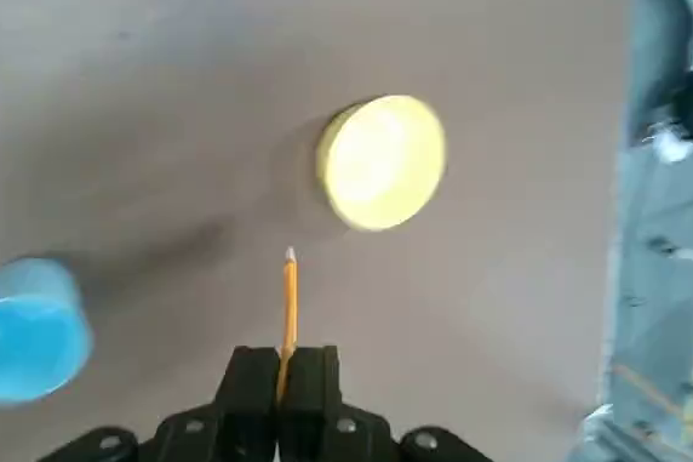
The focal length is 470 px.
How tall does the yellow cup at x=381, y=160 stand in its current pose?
0.043 m
